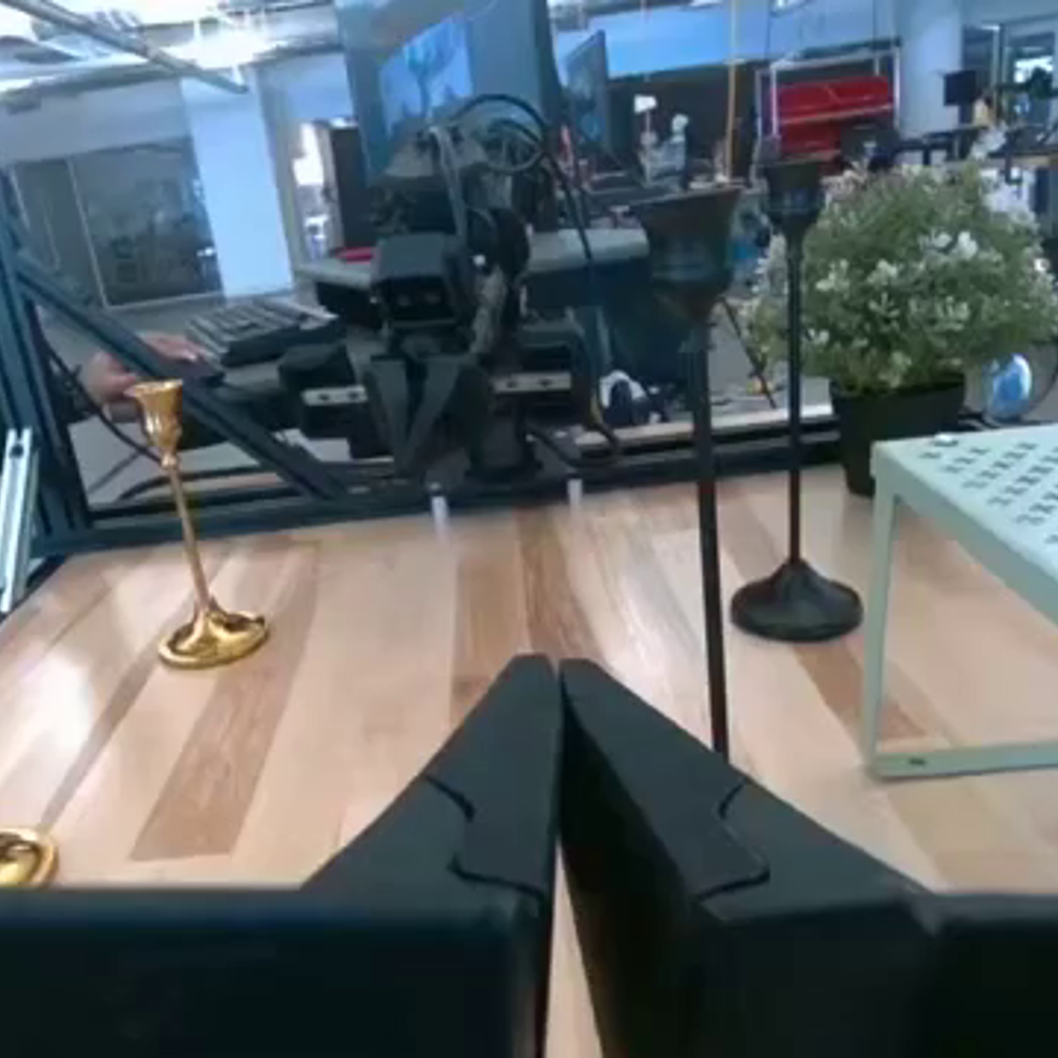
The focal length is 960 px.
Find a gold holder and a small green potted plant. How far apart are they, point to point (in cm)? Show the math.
Gold holder: pixel (10, 856), depth ≈ 38.7 cm
Small green potted plant: pixel (930, 292), depth ≈ 55.3 cm
Difference across the image ≈ 53.0 cm
Depth difference = 55.3 − 38.7 = 16.6 cm
Total distance = √(difference across the image² + depth difference²) = √(53.0² + 16.6²) = 55.5 cm
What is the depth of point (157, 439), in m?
0.523
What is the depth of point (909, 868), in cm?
32.7
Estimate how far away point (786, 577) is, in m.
0.515
